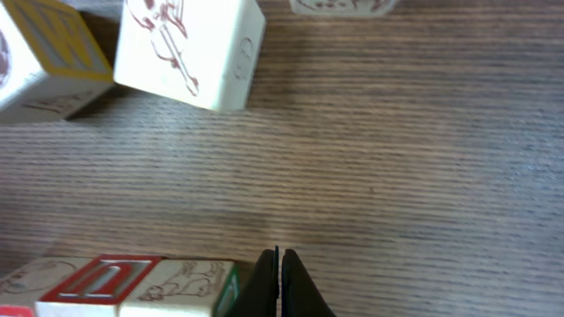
- how far away is the spot at <327, 208> from the spot at <526, 92>
Answer in centimetres. A rough figure will do.
- 7cm.
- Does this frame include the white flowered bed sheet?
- No.
- The spot at <254, 204> is how far from the red drawing at <181, 61>, in centimetres? A rough figure will do.
- 6cm.
- How far off is the spot at <103, 21> from whoever took this picture, in centimetres? A rough figure will do.
- 10cm.
